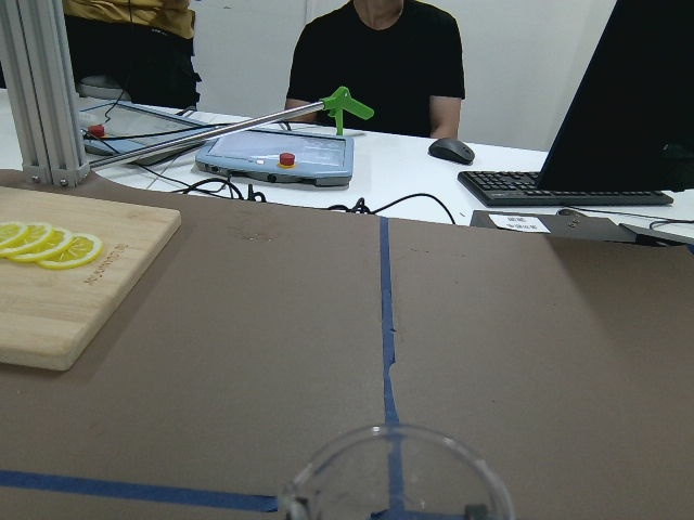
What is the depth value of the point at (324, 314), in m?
~0.456 metres.
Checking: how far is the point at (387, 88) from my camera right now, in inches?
~54.2 inches.
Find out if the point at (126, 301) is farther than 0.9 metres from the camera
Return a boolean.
False
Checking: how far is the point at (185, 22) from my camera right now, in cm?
~158.3 centimetres.
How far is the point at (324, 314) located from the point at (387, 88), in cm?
~106.6 centimetres.
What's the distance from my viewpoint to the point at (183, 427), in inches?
~13.3 inches.
